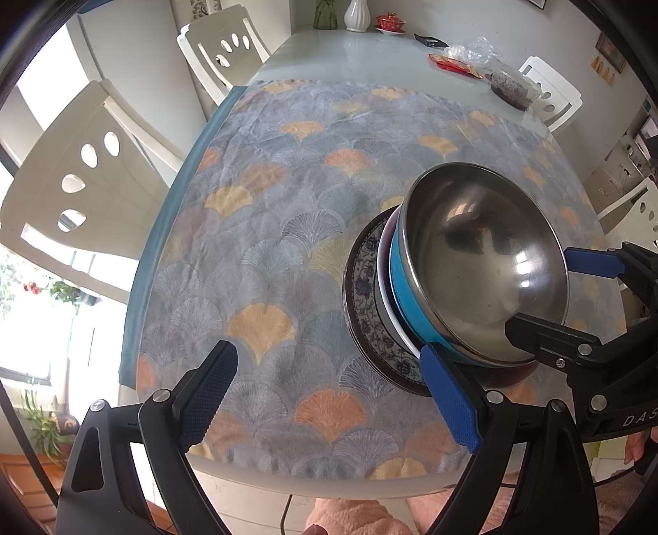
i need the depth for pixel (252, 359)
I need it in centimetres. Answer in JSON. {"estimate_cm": 19.6}
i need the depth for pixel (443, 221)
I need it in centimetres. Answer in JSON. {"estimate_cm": 14.6}
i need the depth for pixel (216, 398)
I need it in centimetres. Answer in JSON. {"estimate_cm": 8.4}
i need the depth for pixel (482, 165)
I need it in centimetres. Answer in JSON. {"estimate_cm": 28.7}
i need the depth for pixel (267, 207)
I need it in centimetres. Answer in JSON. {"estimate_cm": 25.0}
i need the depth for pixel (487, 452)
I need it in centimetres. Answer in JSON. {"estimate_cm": 4.5}
